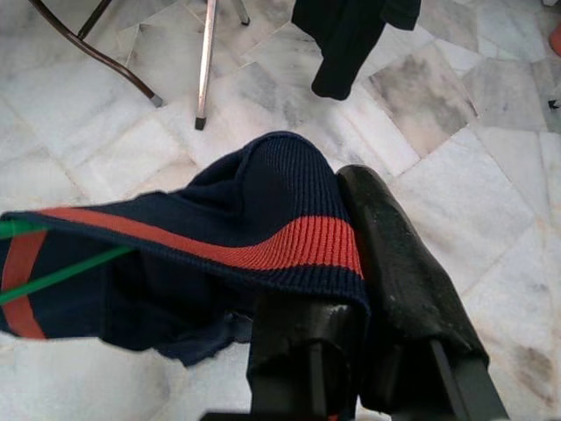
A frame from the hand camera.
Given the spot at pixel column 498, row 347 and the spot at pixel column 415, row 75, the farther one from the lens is the spot at pixel column 415, row 75.
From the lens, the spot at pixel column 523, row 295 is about 86 centimeters away.
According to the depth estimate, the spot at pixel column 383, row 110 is 105 centimeters from the camera.
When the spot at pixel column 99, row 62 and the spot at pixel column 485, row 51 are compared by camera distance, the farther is the spot at pixel column 485, row 51.
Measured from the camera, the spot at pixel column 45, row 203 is 79 centimeters away.
